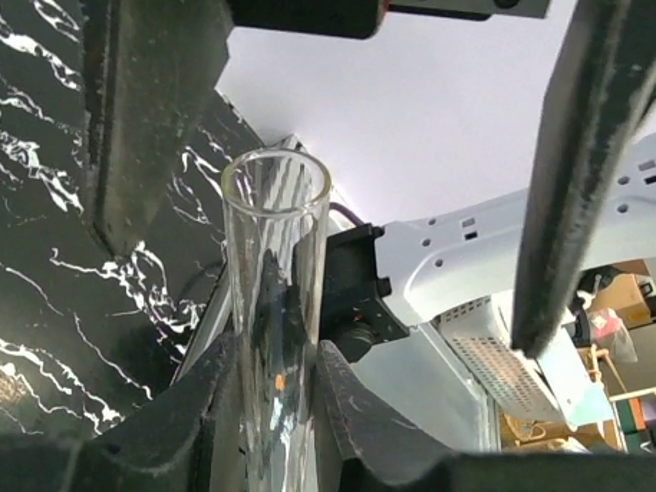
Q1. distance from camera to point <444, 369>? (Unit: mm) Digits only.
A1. 827

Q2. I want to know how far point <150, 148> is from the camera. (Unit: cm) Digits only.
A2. 11

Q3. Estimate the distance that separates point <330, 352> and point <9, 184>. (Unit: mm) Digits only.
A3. 307

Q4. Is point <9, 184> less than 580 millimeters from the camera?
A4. yes

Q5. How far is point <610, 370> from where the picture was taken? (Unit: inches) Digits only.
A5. 150

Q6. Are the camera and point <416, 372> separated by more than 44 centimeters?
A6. yes

